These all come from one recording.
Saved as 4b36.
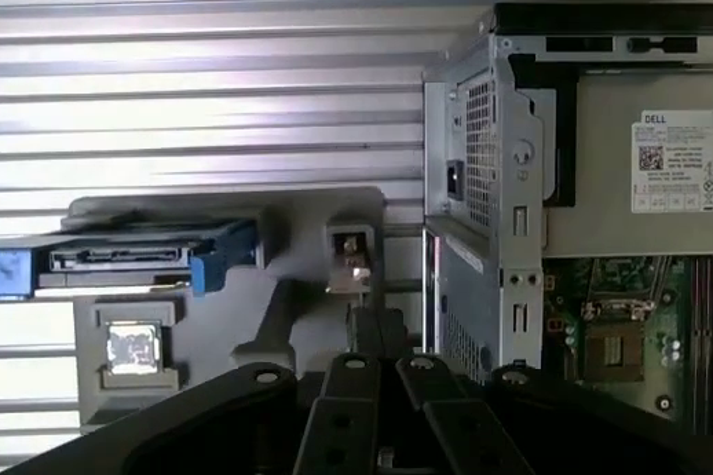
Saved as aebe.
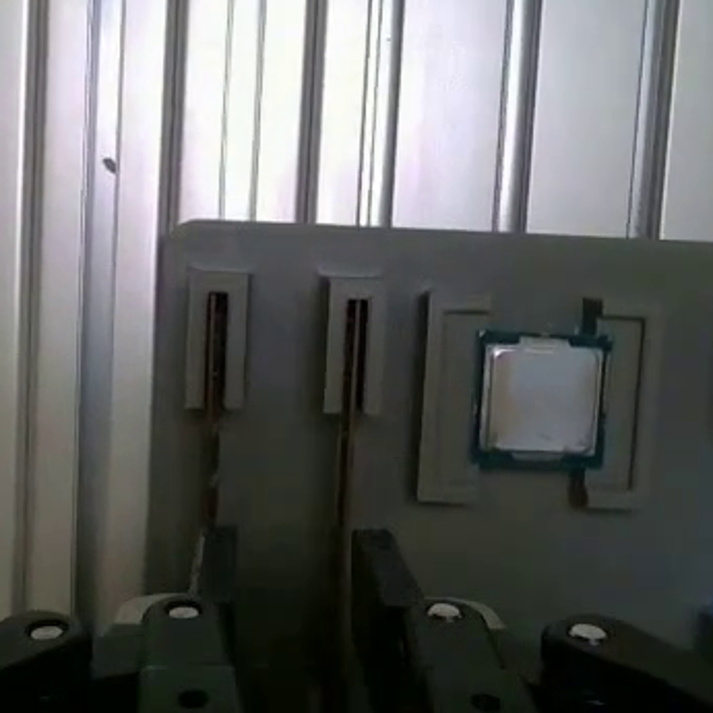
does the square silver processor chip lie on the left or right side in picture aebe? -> right
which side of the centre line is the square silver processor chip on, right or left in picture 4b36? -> left
